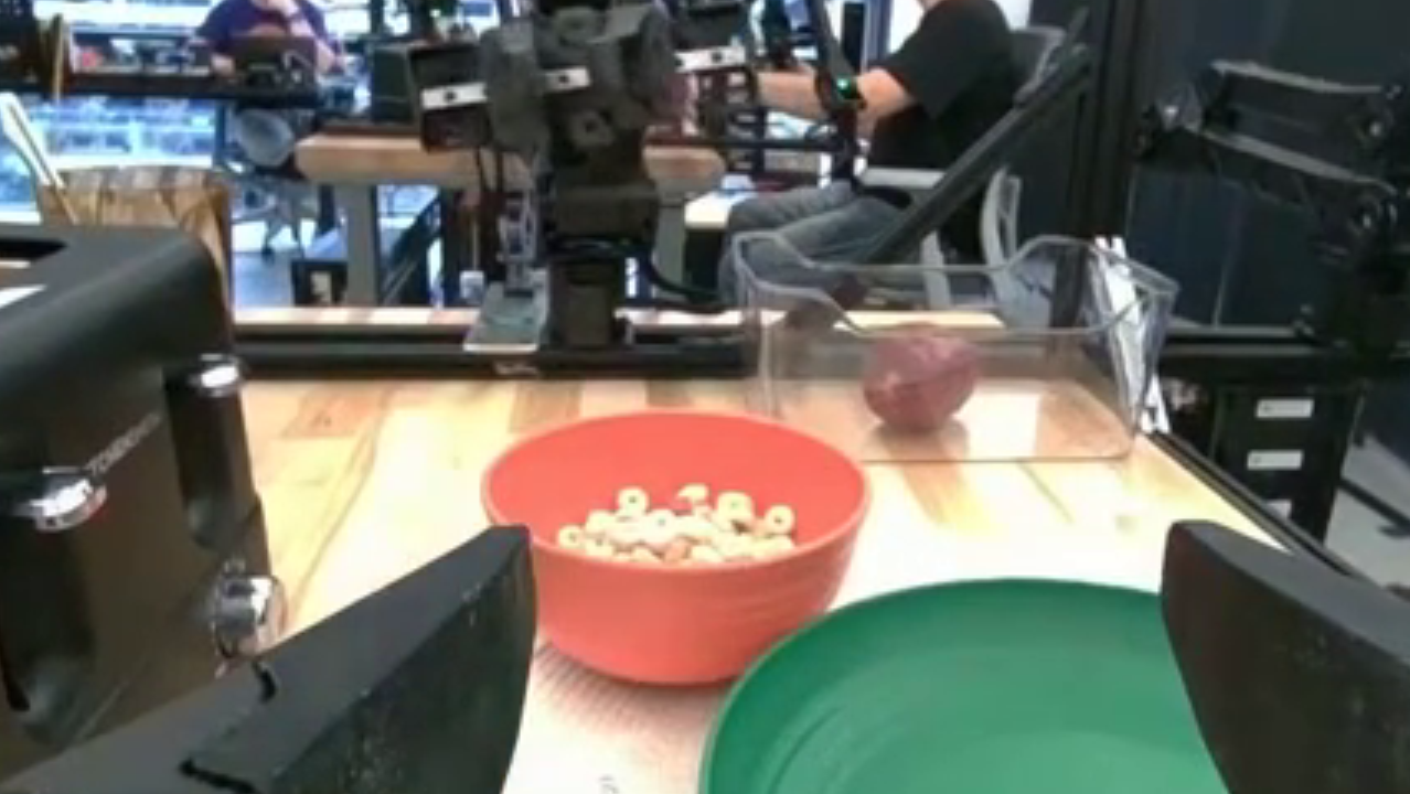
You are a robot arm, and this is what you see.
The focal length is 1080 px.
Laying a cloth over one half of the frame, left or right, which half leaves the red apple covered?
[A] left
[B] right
[B]

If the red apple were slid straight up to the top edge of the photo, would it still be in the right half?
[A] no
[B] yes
[B]

